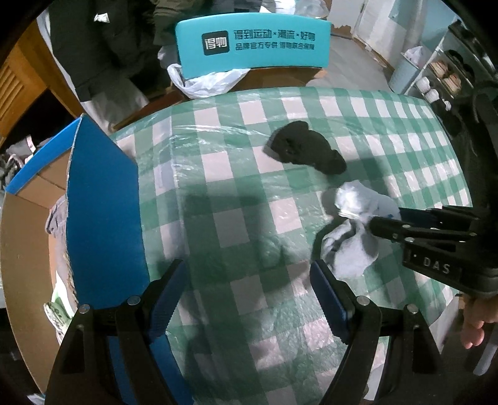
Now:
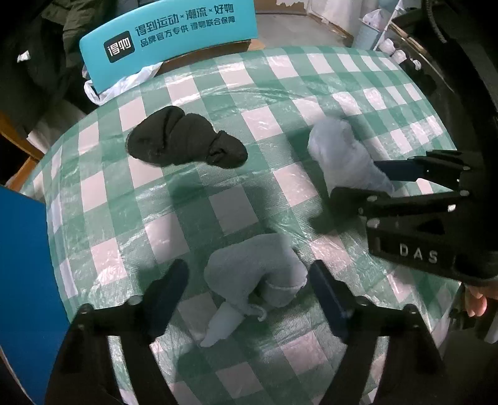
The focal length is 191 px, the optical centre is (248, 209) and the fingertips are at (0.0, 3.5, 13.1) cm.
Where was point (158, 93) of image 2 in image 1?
[275, 102]
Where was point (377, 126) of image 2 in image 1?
[414, 163]
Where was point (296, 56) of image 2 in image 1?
[368, 99]
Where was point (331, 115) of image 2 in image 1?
[387, 151]
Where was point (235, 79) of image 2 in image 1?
[330, 110]
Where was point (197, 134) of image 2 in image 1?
[325, 147]
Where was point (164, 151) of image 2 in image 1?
[296, 152]
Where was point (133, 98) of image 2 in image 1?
[252, 99]
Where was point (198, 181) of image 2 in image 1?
[309, 179]
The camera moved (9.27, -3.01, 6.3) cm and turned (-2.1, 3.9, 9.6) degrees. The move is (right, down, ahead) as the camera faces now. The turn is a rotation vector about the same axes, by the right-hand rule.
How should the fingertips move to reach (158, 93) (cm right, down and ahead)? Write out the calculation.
In image 1: (275, 102)
Lens distortion: too large to triangulate
Depth by eye ≈ 16.2 cm
Right of the camera ≈ -9.7 cm
Down from the camera ≈ -12.6 cm
From the fingertips = (right, down, depth) - fingertips = (-9.7, -12.6, 16.2) - (0.0, 3.5, 13.1) = (-9.7, -16.1, 3.1) cm
Would the fingertips close on that exact spot? no
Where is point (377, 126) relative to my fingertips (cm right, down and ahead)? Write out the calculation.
In image 1: (414, 163)
Lens distortion: too large to triangulate
Depth by eye ≈ 18.6 cm
Right of the camera ≈ 16.6 cm
Down from the camera ≈ -10.7 cm
From the fingertips = (right, down, depth) - fingertips = (16.6, -10.7, 18.6) - (0.0, 3.5, 13.1) = (16.6, -14.2, 5.5) cm
Would the fingertips close on that exact spot? no
